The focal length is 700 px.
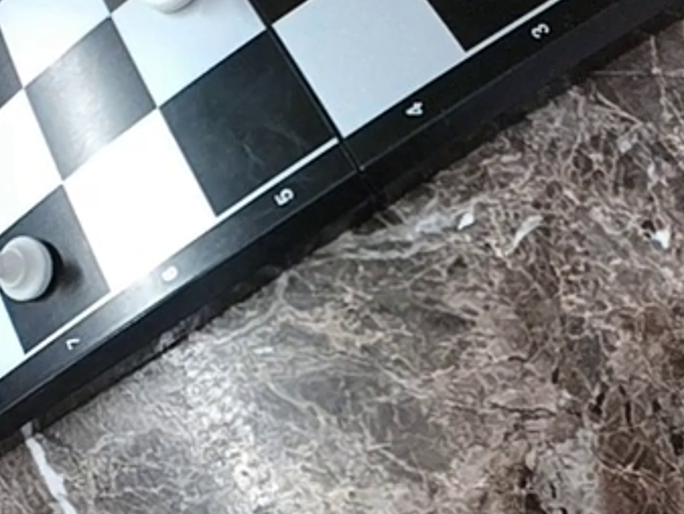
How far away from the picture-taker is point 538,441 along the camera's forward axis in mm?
146

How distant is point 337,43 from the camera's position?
0.485 ft

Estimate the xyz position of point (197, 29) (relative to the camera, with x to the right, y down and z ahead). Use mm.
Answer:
(-34, -54, 157)

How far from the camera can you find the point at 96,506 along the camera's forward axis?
173 millimetres

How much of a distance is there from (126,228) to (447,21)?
0.283 ft

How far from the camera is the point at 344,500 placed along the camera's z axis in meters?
0.156

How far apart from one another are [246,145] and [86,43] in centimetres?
5.5

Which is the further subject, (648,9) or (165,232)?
(165,232)

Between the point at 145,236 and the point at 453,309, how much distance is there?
72mm

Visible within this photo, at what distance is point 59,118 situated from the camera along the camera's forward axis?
0.541 ft

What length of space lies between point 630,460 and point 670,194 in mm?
60

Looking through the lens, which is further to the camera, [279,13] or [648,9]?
[279,13]

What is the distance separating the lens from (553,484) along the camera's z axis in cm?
14.5

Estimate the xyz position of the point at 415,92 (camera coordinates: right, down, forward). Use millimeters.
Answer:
(15, -34, 143)

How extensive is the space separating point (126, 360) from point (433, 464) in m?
0.075

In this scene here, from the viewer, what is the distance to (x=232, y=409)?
16.5cm

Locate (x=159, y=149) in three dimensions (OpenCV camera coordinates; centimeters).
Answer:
(-4.2, -2.5, 15.7)

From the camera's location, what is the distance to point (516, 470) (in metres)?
0.147

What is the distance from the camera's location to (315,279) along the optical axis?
0.162 metres

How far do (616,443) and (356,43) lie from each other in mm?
105
